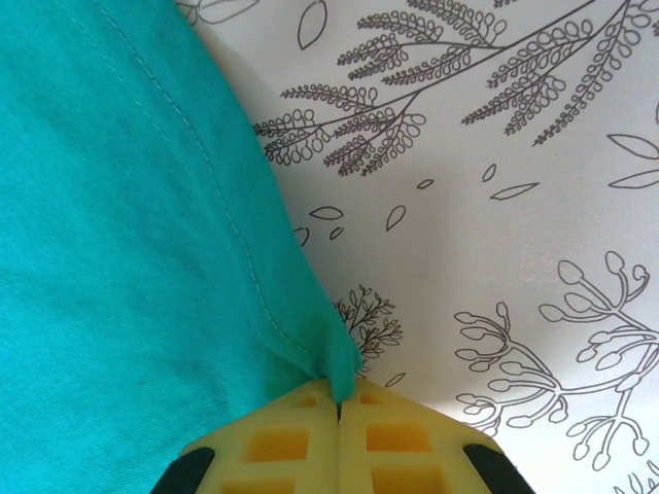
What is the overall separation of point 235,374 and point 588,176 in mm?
87

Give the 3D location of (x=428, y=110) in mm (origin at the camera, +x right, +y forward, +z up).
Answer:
(18, 77, 26)

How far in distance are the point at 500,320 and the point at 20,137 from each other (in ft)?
0.364

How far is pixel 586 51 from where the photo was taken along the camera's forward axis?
71mm

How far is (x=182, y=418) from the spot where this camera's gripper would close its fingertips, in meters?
0.041

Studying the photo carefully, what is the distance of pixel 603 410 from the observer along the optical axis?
0.090m

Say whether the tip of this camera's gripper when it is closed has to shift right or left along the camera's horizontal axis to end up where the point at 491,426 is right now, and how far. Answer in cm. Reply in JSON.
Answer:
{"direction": "right", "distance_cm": 3.7}

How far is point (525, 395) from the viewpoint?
0.091m

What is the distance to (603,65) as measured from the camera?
7.1 cm

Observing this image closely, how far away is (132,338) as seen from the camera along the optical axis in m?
0.096

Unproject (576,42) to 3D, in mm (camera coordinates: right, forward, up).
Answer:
(44, 71, 36)

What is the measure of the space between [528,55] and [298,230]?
0.055 meters

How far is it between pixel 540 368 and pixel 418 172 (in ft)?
0.171

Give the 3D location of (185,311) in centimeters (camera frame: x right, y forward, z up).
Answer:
(-3.4, 9.3, -1.5)

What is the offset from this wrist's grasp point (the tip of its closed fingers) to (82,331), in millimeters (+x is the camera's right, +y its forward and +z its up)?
(-62, 4, 15)

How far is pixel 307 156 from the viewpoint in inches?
3.22

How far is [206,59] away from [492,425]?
102 millimetres

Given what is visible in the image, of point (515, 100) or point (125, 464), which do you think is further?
point (125, 464)

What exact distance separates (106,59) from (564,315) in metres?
0.108

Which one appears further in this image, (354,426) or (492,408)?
(492,408)

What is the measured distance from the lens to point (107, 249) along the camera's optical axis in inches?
3.57

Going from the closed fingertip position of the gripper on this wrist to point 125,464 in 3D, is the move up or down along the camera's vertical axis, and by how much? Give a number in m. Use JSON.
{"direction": "down", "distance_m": 0.023}

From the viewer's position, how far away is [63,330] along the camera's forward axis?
0.320 feet

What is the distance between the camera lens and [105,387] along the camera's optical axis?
10.1cm
